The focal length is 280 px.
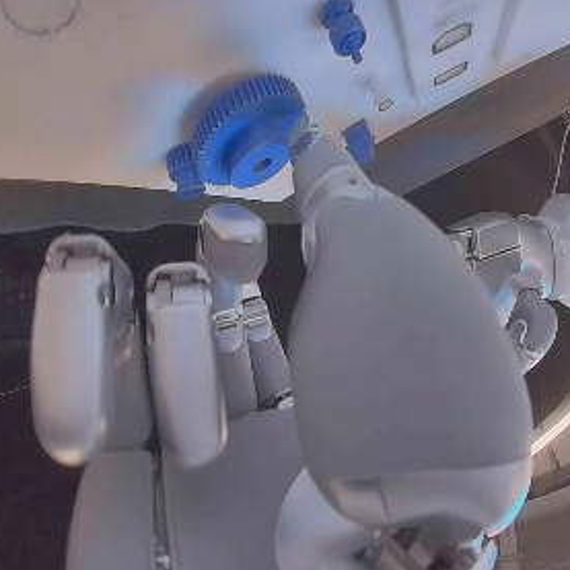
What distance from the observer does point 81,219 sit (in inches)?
6.66

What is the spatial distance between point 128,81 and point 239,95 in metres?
0.048

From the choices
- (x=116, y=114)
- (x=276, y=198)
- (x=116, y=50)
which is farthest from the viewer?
(x=276, y=198)

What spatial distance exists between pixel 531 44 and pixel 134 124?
0.256 m

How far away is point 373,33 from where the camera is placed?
10.2 cm

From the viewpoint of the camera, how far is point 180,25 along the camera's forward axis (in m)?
0.072

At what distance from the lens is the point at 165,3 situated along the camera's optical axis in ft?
0.204

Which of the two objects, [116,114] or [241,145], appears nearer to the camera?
[116,114]

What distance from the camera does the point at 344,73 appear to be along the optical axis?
5.00 inches

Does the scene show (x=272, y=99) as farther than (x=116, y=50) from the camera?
Yes

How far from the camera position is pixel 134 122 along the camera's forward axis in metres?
0.107

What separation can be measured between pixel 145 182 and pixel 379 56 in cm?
15.1

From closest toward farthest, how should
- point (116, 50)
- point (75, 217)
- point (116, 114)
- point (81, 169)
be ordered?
1. point (116, 50)
2. point (116, 114)
3. point (81, 169)
4. point (75, 217)

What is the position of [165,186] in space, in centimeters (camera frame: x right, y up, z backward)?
(-8.2, 5.2, -17.5)

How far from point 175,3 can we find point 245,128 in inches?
2.32

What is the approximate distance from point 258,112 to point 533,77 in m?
0.283

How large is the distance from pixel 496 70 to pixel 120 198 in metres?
0.294

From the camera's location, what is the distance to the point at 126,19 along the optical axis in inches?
2.41

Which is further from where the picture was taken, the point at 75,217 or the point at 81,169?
the point at 75,217

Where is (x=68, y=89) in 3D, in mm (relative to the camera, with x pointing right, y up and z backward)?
(-80, 53, -73)

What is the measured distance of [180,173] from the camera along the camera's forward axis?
13.9cm

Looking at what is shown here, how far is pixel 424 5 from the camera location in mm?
80

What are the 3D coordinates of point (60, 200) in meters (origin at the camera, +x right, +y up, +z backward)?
(-0.138, 0.036, -0.135)
